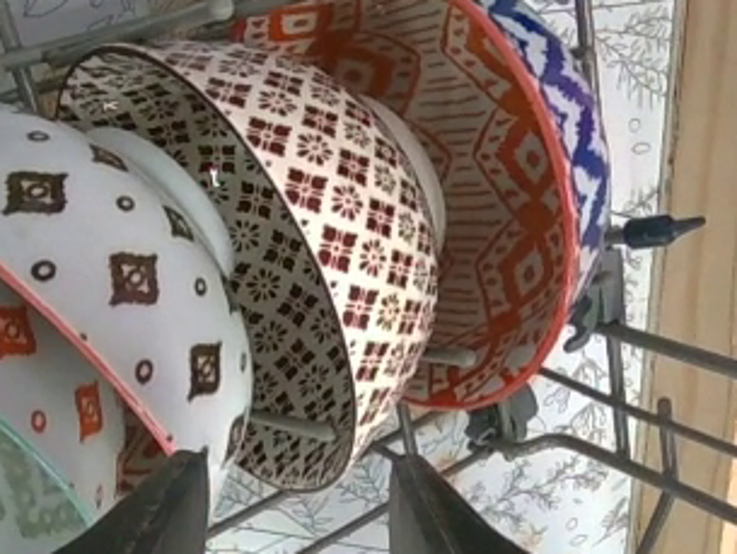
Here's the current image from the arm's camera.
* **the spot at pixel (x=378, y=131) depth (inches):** 8.1
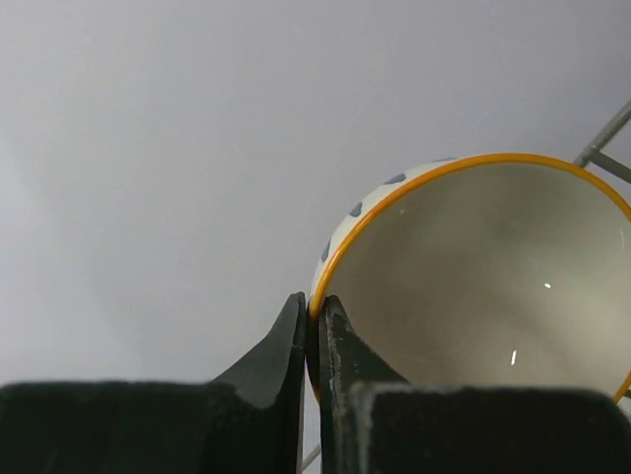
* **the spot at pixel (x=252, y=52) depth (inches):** 10.2
